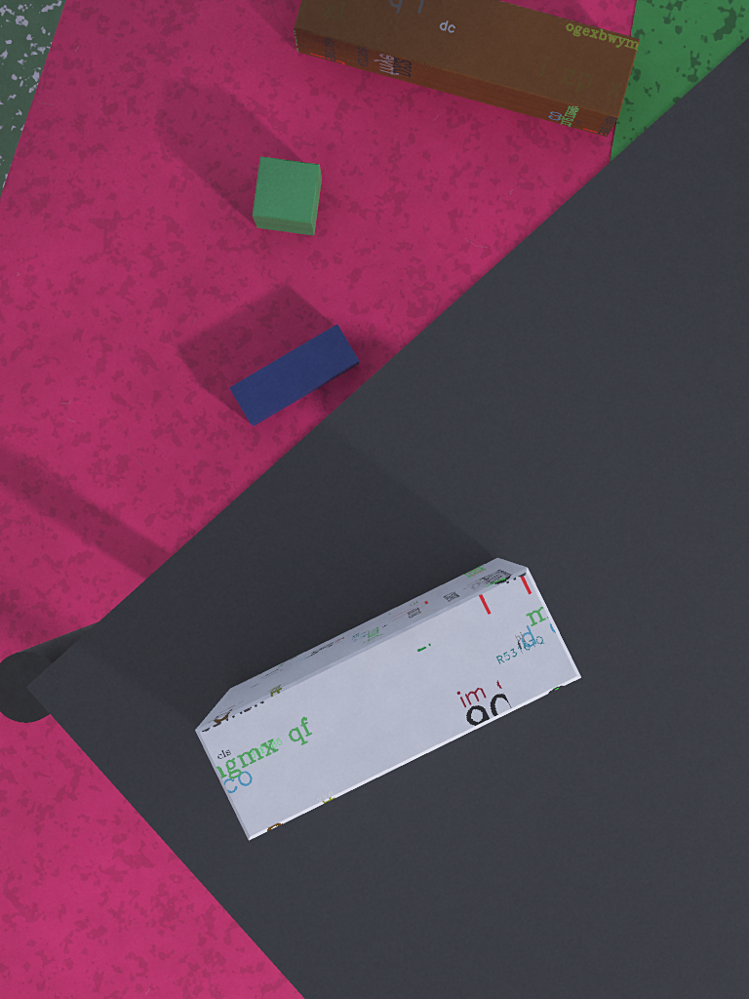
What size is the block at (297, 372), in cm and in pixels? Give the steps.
True size: about 7.1 cm
Endpoints: (241, 406), (349, 343)
Apparent size = sqrt((349 - 241)^2 + (406 - 343)^2) = 125 px
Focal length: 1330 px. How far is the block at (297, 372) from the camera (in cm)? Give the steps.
Distance = focal length * true size / apparent size = 1330 * 7.1 / 125 = 75.5 cm
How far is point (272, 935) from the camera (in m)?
0.37
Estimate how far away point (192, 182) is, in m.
0.78
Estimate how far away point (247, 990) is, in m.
0.78
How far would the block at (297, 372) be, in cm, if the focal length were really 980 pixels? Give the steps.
Distance = focal length * true size / apparent size = 980 * 7.1 / 125 = 55.7 cm
